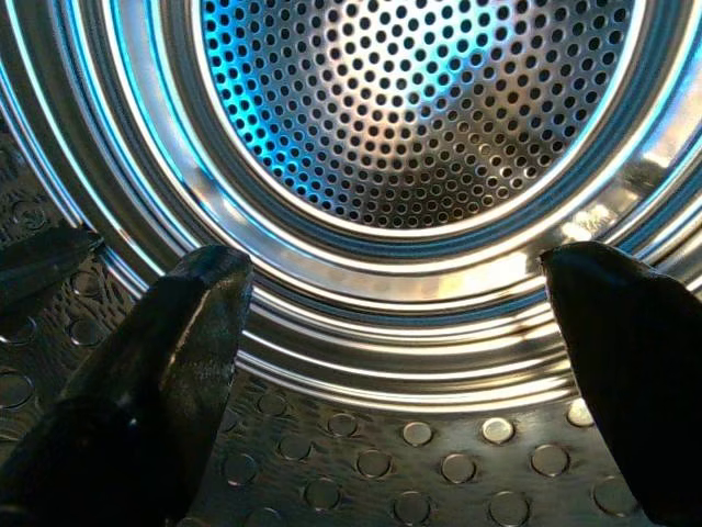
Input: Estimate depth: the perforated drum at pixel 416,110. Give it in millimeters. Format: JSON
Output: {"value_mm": 368}
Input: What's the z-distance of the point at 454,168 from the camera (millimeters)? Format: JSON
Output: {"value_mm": 384}
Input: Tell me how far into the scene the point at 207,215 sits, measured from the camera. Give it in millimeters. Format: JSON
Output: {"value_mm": 397}
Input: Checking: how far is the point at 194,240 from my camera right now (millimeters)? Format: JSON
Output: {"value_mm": 385}
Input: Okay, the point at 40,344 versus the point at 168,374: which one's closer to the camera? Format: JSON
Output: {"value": "point at 168,374"}
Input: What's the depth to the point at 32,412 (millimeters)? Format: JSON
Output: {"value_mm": 300}
